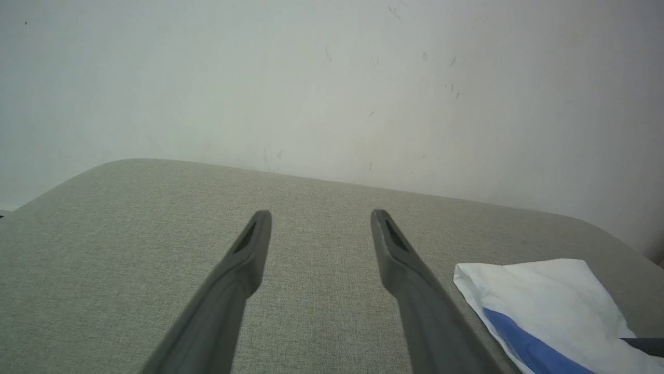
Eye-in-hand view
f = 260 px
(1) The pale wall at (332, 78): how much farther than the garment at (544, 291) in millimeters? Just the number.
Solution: 271
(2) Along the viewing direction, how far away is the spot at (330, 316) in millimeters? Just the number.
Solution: 231
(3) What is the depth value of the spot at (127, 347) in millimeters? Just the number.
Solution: 189
